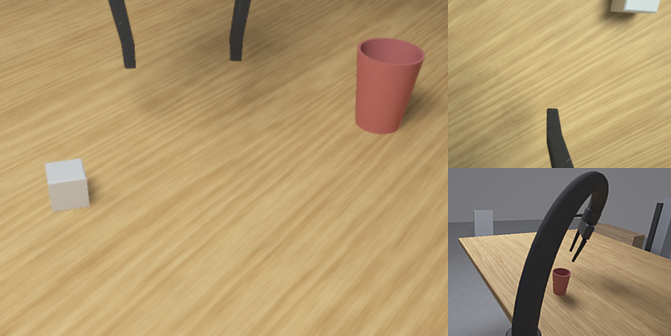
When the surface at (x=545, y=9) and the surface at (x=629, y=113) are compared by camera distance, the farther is the surface at (x=629, y=113).
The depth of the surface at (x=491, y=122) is 0.222 meters.
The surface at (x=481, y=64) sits 0.192 meters from the camera.
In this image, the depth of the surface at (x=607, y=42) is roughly 0.202 meters.
